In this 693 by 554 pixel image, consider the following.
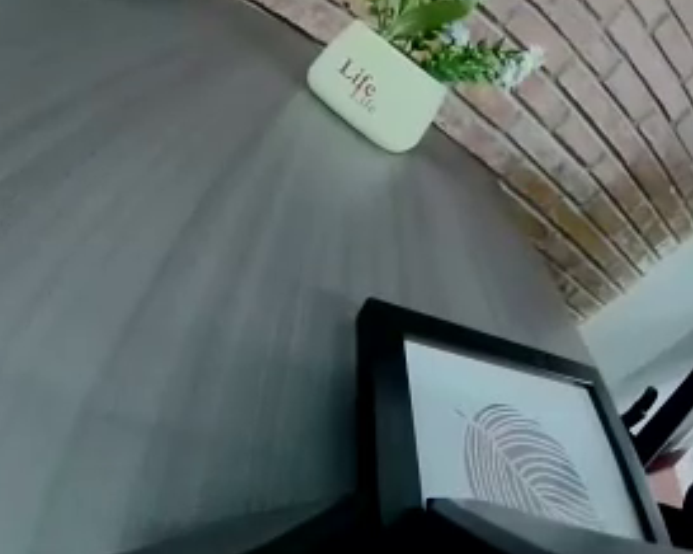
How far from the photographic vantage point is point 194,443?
3.67 inches

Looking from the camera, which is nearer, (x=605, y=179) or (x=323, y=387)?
(x=323, y=387)

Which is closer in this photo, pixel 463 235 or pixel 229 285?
pixel 229 285

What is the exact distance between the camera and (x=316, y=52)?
1.555ft

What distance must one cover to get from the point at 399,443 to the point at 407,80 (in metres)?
0.303

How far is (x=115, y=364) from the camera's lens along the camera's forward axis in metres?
0.096

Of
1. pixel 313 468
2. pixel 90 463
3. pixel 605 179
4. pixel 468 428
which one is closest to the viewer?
pixel 90 463

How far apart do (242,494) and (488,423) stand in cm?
9.0

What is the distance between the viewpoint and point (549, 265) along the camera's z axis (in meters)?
0.764

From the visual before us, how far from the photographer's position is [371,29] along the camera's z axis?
0.312 m

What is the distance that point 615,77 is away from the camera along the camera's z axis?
508mm

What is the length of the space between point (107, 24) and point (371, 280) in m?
0.254

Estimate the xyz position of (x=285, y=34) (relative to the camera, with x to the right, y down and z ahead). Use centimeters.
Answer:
(-8.3, -31.3, 46.0)

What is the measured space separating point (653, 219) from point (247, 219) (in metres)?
0.859

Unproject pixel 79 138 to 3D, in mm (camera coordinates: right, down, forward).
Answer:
(-111, -59, 143)

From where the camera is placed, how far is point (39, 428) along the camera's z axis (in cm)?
7.4

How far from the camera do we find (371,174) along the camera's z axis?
290 mm

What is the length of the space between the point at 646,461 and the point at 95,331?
0.700 metres

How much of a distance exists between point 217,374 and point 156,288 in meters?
0.035

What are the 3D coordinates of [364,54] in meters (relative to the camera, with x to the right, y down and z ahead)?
(0.012, -0.193, 0.313)

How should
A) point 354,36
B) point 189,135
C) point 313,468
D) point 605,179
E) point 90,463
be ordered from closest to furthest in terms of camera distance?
point 90,463 < point 313,468 < point 189,135 < point 354,36 < point 605,179

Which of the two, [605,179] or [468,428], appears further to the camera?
[605,179]

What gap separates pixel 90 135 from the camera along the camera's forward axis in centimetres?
14.7
